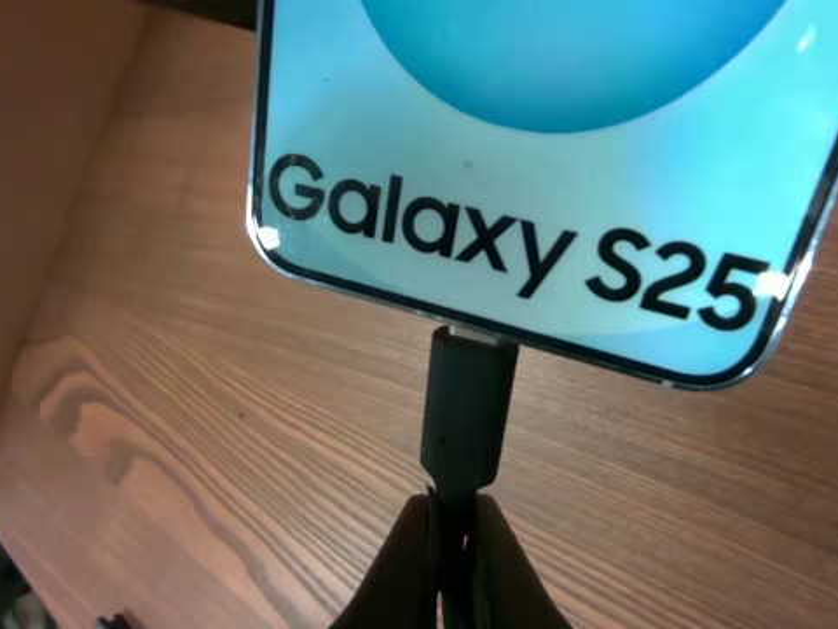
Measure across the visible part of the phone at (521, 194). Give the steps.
Physical size ≈ 7.1 cm
Opposite edges: (250, 194), (835, 194)
Apparent size = 835 - 250 = 585 px
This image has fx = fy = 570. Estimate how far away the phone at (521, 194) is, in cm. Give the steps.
Depth = focal length · physical size / apparent size = 570 · 7.1 / 585 = 6.9 cm
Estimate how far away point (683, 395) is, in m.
0.279
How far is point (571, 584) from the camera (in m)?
0.286
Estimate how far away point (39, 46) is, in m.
0.674
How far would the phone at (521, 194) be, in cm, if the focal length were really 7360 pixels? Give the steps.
Depth = focal length · physical size / apparent size = 7360 · 7.1 / 585 = 89.3 cm
